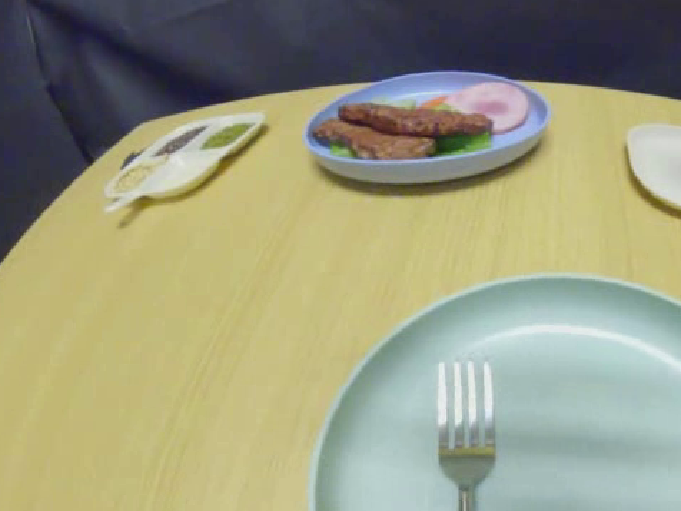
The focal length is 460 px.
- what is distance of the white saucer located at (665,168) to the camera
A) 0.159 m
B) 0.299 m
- B
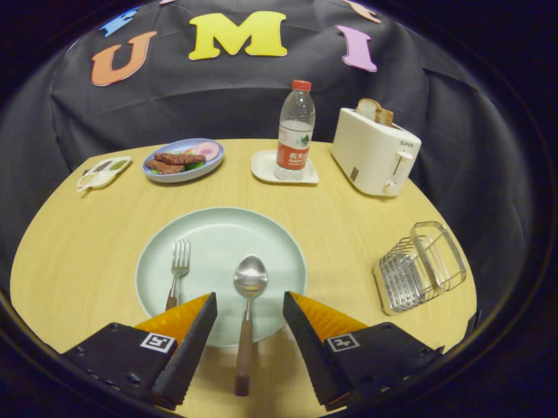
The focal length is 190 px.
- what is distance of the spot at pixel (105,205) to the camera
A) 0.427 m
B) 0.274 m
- B
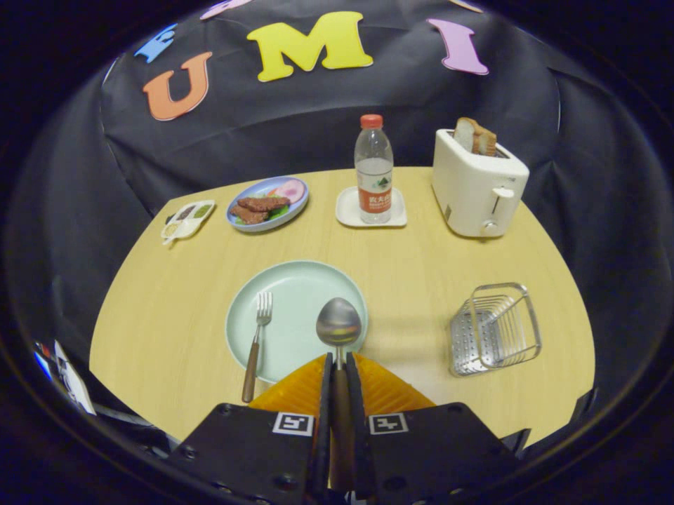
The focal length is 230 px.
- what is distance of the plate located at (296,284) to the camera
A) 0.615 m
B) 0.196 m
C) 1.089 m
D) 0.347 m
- D
